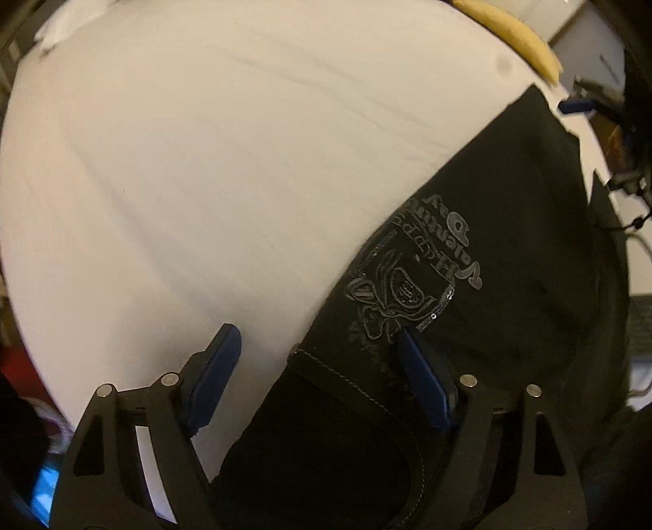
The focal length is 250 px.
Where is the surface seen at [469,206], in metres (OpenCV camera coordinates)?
(0.095, -0.037, 0.137)

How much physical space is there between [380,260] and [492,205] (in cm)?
9.6

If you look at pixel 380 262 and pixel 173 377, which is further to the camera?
pixel 380 262

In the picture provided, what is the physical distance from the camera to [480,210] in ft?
0.45

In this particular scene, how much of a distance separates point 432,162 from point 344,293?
5.25 inches

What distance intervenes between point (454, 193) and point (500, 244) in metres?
0.04

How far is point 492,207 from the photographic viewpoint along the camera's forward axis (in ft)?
0.46

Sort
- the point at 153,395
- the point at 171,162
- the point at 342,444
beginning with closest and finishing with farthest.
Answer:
1. the point at 153,395
2. the point at 342,444
3. the point at 171,162

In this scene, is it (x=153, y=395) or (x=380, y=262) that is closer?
(x=153, y=395)

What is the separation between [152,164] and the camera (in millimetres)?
139

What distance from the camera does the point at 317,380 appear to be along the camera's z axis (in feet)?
0.35

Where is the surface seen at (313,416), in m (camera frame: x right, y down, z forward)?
(-0.003, 0.069, 0.100)

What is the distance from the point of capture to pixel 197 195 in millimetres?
139

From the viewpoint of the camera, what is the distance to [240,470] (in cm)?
8.6

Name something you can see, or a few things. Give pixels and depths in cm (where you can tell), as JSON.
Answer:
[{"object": "yellow cushion", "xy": [513, 36]}, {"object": "grey printed emblem", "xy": [409, 283], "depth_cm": 12.1}]

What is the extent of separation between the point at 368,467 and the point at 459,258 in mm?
120

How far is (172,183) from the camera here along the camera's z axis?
138 millimetres

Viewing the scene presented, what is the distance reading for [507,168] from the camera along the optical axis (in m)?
0.15
